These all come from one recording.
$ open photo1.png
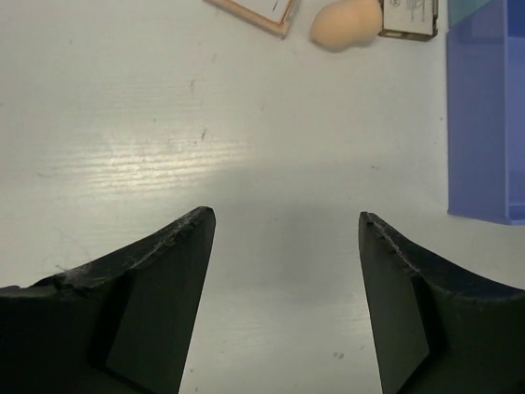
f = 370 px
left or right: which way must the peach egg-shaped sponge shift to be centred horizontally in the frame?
left
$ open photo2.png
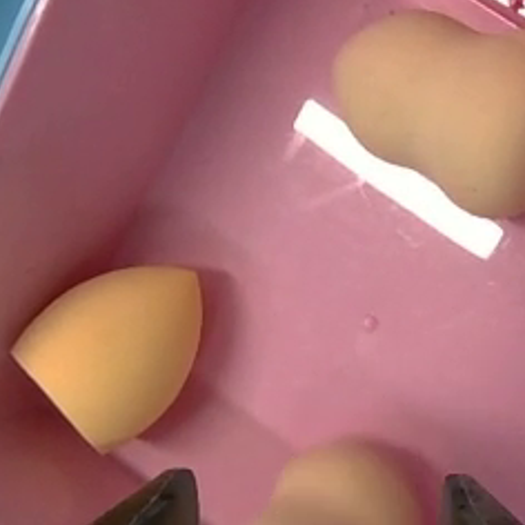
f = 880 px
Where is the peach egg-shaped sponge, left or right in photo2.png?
left
